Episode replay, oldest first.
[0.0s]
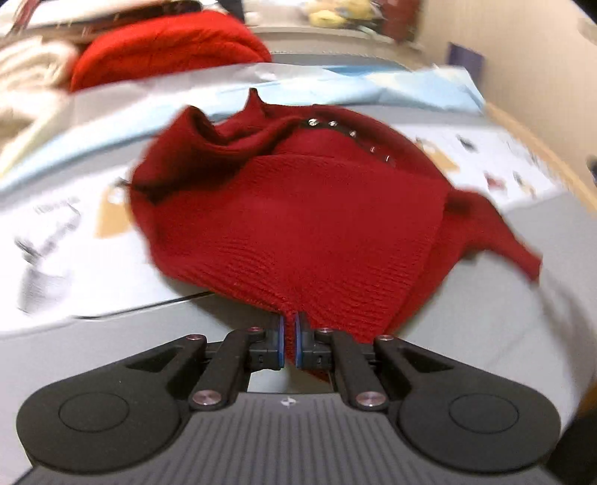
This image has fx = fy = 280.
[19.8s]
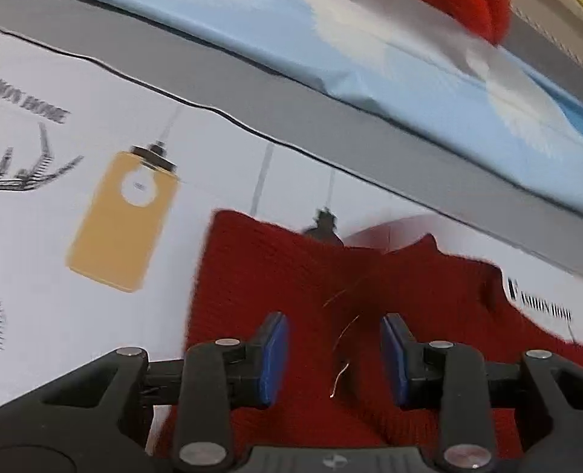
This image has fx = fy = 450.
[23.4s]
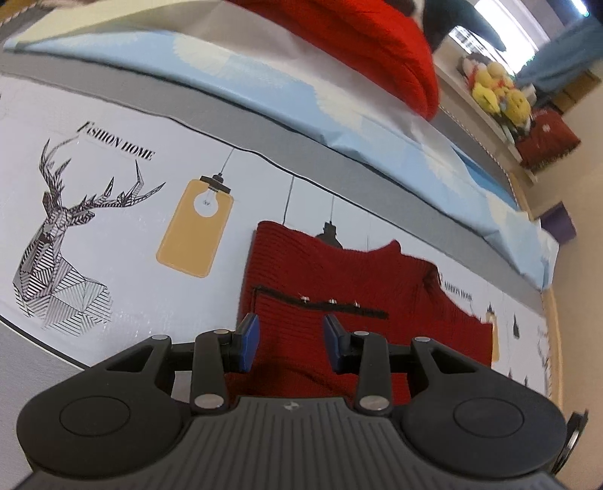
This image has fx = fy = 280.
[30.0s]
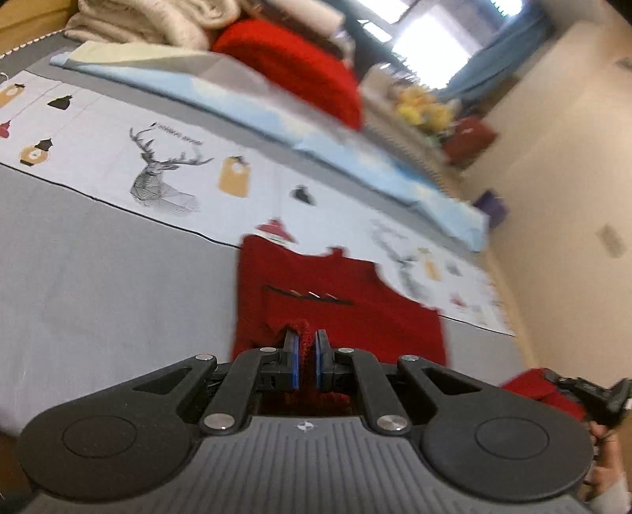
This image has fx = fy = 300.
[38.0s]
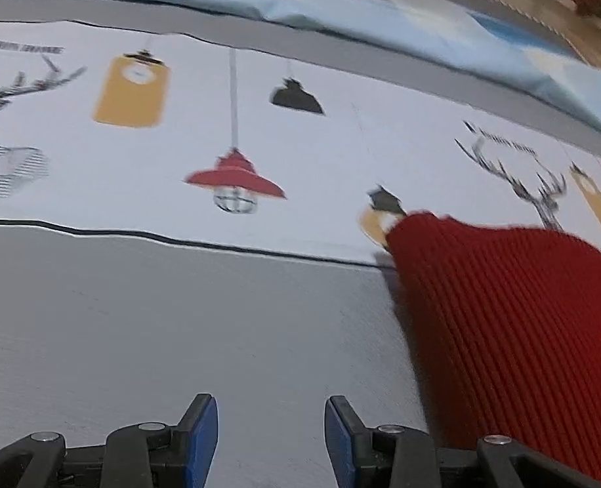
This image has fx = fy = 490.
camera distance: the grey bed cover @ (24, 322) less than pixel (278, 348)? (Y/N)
Y
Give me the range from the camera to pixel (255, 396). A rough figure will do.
27 cm
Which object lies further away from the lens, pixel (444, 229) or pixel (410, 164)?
pixel (410, 164)
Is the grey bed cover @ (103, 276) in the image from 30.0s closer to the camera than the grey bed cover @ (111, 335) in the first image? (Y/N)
N
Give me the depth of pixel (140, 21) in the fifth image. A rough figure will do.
53 cm
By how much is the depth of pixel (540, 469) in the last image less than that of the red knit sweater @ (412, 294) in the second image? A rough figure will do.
31 cm
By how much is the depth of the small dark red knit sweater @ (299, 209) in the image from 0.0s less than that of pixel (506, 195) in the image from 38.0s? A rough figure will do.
23 cm
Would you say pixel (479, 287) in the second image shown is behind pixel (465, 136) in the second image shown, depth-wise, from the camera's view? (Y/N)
N
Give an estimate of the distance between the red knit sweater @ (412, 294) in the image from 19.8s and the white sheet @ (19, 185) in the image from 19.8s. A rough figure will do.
35 cm
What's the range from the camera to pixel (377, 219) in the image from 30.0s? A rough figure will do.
81 cm
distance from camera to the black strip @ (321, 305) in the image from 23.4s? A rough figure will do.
31 cm
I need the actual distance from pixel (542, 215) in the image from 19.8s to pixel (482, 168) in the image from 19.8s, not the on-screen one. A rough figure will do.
12 cm
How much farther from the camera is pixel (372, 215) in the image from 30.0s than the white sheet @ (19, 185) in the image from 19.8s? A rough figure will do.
50 cm
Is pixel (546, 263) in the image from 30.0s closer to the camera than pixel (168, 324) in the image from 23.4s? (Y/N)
N
